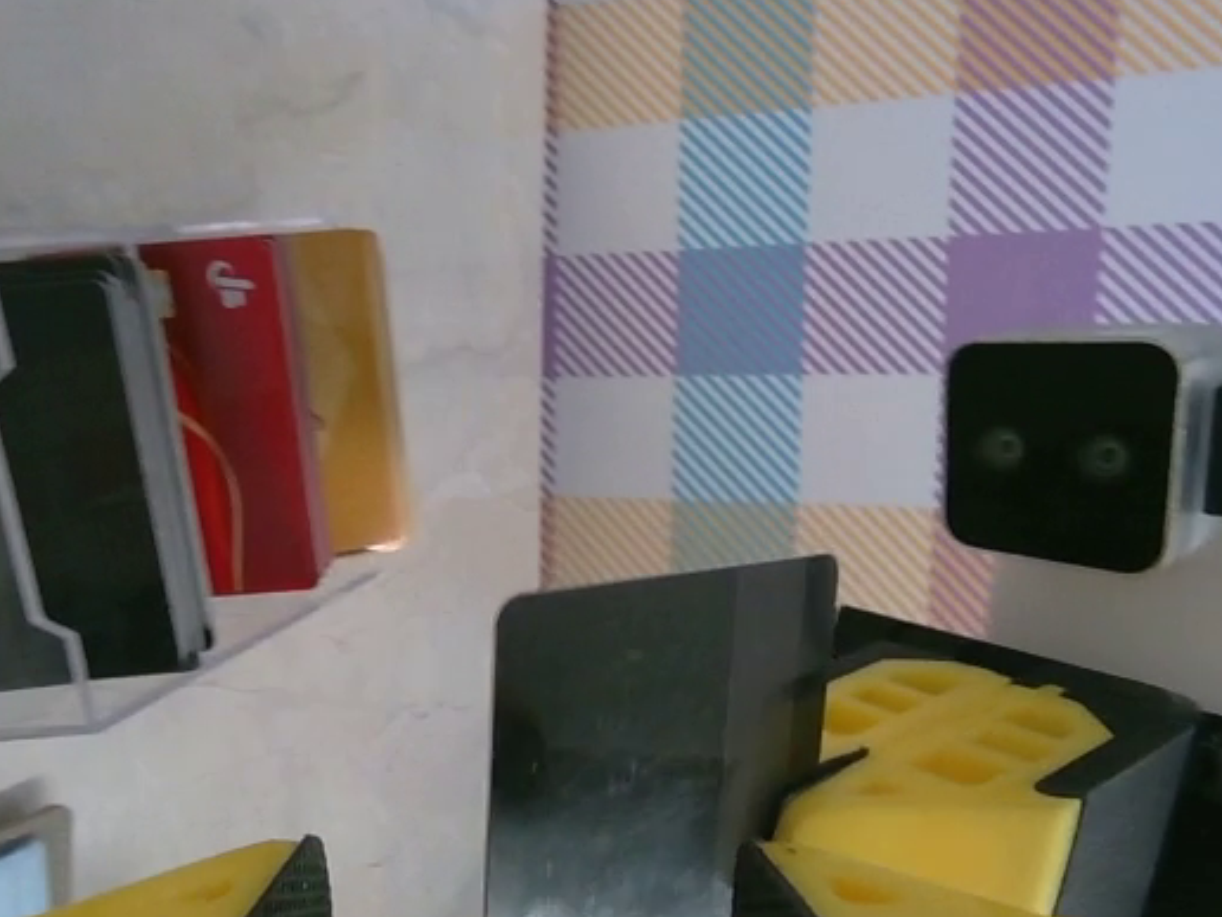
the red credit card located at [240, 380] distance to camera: 8.6 inches
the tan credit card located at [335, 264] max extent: 3.2 inches
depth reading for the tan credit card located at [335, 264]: 9.0 inches
